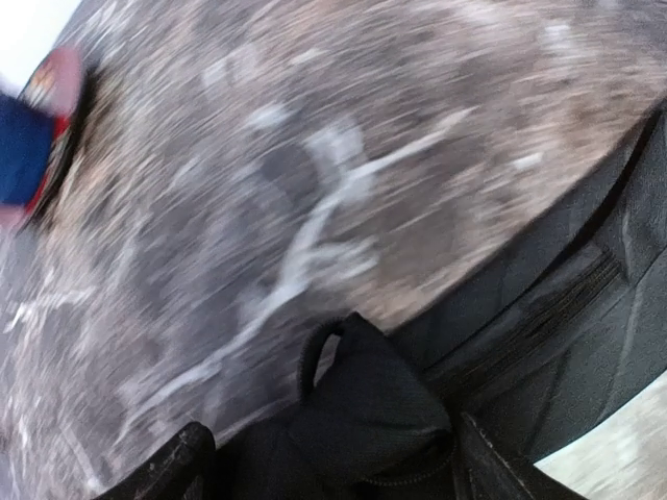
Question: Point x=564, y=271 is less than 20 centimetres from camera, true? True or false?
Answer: True.

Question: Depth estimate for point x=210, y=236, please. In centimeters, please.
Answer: 14 centimetres.

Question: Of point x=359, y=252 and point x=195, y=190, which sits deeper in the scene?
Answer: Point x=195, y=190.

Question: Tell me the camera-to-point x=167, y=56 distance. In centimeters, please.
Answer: 17 centimetres.

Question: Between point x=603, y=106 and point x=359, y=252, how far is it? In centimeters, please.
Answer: 10 centimetres.

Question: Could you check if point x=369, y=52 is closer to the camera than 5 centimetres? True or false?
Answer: False.

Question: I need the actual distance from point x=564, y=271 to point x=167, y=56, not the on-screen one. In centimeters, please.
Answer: 21 centimetres.

